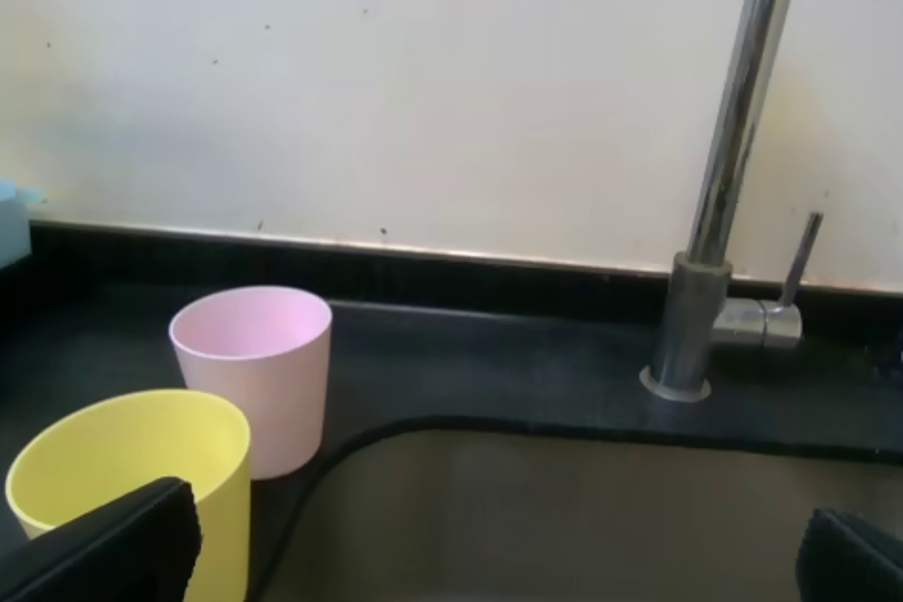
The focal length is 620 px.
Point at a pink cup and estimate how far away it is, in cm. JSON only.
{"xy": [249, 333], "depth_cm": 32.9}
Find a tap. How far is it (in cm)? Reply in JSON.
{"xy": [704, 319], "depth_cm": 38.3}
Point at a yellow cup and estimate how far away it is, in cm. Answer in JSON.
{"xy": [156, 433], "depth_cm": 25.9}
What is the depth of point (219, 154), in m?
0.46
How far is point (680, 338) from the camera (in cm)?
39.1
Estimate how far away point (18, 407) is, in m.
0.35
